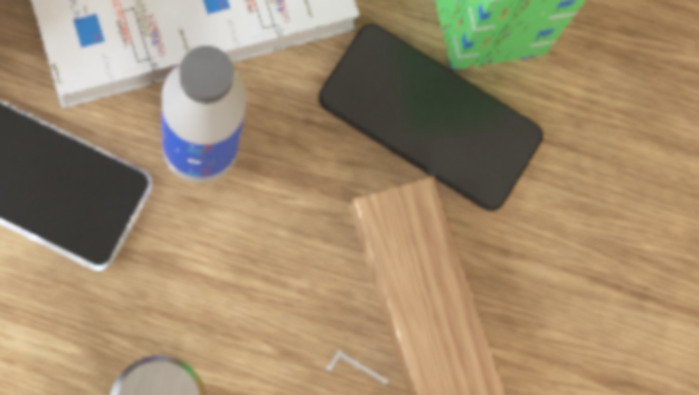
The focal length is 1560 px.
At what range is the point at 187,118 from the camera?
888 mm

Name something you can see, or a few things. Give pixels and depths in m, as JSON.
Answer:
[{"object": "block", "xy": [430, 310], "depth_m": 0.975}]

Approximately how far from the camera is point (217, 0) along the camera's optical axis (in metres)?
1.007

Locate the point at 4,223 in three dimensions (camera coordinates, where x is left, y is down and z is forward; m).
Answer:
(0.217, 0.016, 0.977)

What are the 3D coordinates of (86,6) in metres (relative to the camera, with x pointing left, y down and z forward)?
(0.169, -0.122, 0.996)

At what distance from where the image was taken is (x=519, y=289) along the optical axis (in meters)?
1.014

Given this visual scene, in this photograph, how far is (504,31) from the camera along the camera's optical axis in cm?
98.1

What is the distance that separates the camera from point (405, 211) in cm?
98.8

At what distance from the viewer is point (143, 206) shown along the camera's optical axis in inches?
39.29

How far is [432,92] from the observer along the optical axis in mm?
1030

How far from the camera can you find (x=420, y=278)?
979mm
